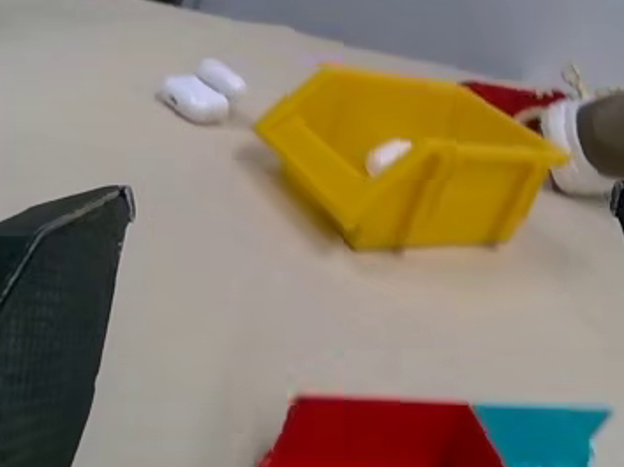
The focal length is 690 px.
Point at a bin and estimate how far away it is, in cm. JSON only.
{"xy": [397, 191], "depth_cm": 41.4}
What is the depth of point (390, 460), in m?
0.267
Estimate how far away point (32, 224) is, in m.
0.077
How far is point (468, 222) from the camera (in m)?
0.475
